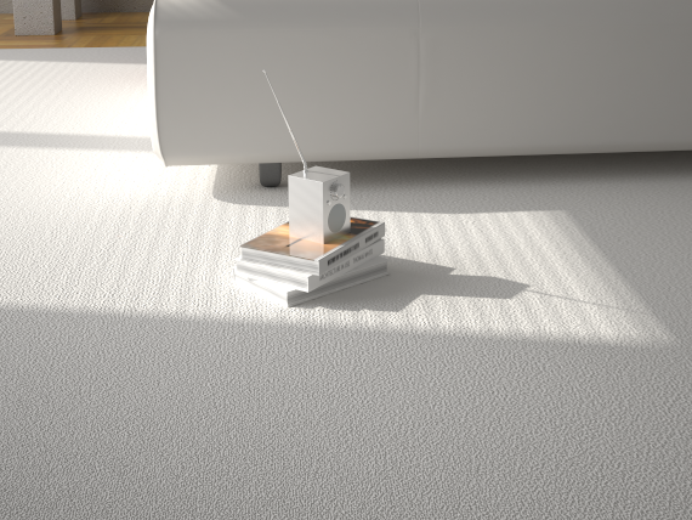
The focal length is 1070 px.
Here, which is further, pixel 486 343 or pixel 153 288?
pixel 153 288

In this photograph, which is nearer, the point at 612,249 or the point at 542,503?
the point at 542,503

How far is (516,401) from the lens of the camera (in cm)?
176

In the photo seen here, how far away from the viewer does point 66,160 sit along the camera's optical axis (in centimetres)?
322

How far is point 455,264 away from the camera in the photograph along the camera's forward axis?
7.71ft

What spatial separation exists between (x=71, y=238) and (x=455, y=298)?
3.10 ft

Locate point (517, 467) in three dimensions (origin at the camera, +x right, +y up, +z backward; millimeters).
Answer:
(247, -292, -1581)

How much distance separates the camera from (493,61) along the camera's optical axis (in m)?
2.75

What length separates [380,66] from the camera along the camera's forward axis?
2.73 metres

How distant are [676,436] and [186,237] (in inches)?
51.0

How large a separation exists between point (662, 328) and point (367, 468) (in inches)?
28.1

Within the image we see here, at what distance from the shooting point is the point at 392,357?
1925 mm

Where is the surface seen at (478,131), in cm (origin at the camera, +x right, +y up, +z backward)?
(35, 34, -281)

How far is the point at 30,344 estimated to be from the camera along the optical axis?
2.02 metres

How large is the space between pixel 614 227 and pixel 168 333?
1.11 meters

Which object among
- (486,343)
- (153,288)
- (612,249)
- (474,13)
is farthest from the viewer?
(474,13)

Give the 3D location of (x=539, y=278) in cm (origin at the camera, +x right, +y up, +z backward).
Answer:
(41, -4, -226)

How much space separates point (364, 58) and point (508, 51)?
0.38 metres

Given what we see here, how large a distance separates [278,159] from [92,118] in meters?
1.18

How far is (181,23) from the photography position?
2.67 m

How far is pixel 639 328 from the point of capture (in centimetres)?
201

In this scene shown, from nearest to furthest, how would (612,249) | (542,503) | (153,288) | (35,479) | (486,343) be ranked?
(542,503), (35,479), (486,343), (153,288), (612,249)
